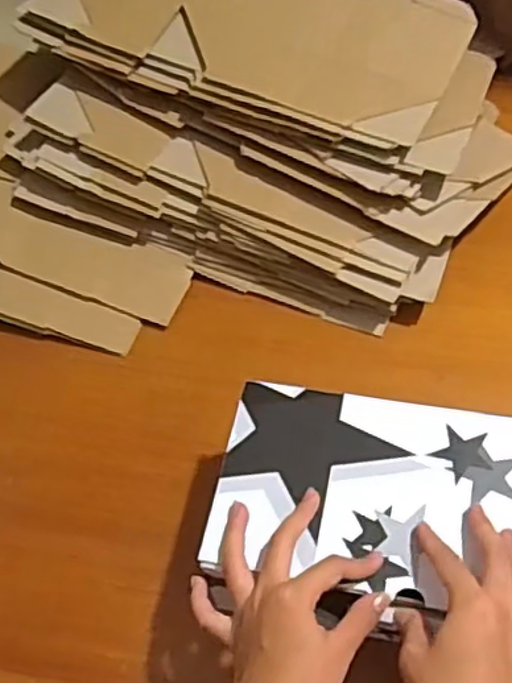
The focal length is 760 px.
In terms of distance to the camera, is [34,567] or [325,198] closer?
[34,567]

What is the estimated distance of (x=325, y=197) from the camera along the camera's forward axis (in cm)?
69.1

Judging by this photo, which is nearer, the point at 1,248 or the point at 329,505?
the point at 329,505

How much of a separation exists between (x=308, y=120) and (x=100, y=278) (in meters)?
0.247

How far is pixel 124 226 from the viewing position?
0.760m

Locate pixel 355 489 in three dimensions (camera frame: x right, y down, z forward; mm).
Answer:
(69, 103, 517)

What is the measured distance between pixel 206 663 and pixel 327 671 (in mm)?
161

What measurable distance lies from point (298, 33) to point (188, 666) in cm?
57.2

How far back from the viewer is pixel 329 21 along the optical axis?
0.743 m

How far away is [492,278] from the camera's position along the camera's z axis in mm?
728

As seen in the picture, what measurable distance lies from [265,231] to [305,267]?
4.9 cm

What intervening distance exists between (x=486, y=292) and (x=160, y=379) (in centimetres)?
31.8

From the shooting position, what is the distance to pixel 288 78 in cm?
71.5

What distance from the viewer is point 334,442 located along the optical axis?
538mm

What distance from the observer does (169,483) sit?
639mm

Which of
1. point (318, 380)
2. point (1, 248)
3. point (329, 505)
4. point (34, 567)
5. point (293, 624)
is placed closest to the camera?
point (293, 624)

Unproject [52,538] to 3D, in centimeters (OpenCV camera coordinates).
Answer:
(-16.8, 16.3, 61.8)

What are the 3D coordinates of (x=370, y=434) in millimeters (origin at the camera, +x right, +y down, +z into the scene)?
(82, 67, 541)

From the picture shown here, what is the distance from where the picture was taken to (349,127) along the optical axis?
0.679 metres

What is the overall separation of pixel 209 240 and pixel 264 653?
0.419 m

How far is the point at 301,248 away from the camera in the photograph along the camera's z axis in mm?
700

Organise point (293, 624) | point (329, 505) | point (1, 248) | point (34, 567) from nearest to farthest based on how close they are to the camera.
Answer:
point (293, 624)
point (329, 505)
point (34, 567)
point (1, 248)

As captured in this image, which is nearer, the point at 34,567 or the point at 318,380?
the point at 34,567
